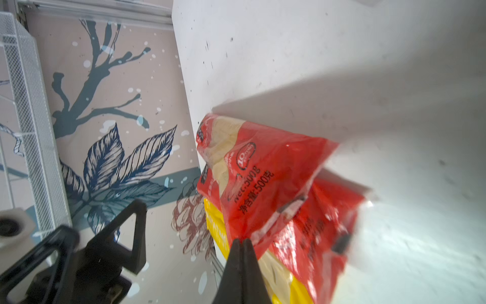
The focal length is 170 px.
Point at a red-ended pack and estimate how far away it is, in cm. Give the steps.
Position in the image: (304, 246)
Opposite edges: (297, 279), (337, 184)
Size in the image = sqrt((337 - 297)^2 + (279 - 184)^2) = 103 px
Physical size: about 7.9 cm
Distance from the camera = focal length * physical size / size in the image = 170 * 7.9 / 103 = 13.0 cm
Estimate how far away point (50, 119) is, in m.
0.402
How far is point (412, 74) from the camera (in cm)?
8.8
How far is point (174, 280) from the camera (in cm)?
54.2
